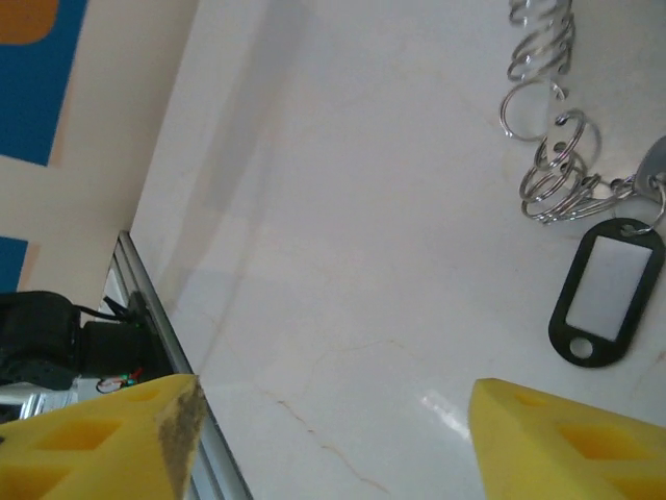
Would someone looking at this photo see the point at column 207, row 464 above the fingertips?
No.

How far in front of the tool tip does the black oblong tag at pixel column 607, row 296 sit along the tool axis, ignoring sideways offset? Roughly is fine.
In the gripper's forward direction, the gap from the tips to the black oblong tag at pixel column 607, row 296 measures 4 centimeters.

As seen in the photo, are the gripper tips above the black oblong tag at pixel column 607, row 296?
No.

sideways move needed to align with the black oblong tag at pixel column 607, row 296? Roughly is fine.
Measured sideways from the fingers, the position of the black oblong tag at pixel column 607, row 296 is 9 centimeters to the right.

